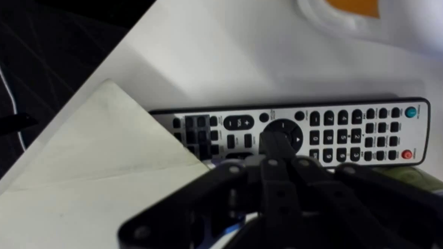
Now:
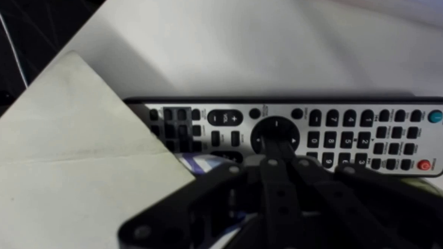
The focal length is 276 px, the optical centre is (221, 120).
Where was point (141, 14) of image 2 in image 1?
[163, 40]
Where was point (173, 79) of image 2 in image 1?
[194, 96]
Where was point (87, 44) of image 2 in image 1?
[114, 69]
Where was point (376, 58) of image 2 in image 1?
[369, 68]
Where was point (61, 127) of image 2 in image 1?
[103, 147]
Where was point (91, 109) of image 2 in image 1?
[129, 130]
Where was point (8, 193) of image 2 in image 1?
[56, 210]
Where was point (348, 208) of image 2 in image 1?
on the gripper
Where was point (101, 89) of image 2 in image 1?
[137, 112]
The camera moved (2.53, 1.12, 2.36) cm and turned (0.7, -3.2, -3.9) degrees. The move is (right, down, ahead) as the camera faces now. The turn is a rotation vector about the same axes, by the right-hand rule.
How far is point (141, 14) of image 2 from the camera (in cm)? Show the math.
In image 1: (163, 40)
Lens distortion: small
Without the rotation = (163, 40) rotated by (-0.7, 3.2, 3.9) degrees = (184, 41)
Shift in x = 184 - 141 = 43 px
Pixels from centre = 184 - 221 = -37 px
Depth = (focal length × move right - pixels from centre × move ahead) / shift = (276 × 2.53 - (-37) × 2.36) / 43 = (698.28 - (-87.32)) / 43 = 785.6 / 43 = 18.3 cm
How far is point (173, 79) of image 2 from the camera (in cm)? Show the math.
In image 1: (194, 96)
Lens distortion: small
Without the rotation = (194, 96) rotated by (-0.7, 3.2, 3.9) degrees = (211, 98)
Shift in x = 211 - 173 = 38 px
Pixels from centre = 211 - 221 = -10 px
Depth = (focal length × move right - pixels from centre × move ahead) / shift = (276 × 2.53 - (-10) × 2.36) / 38 = (698.28 - (-23.6)) / 38 = 721.88 / 38 = 19.0 cm
